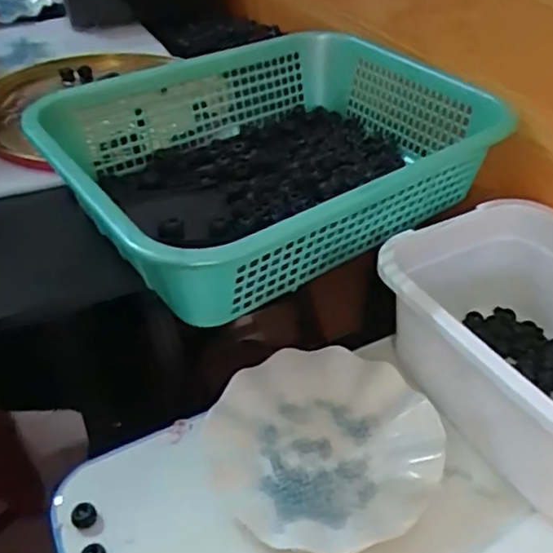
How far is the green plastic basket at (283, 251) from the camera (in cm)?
59.4
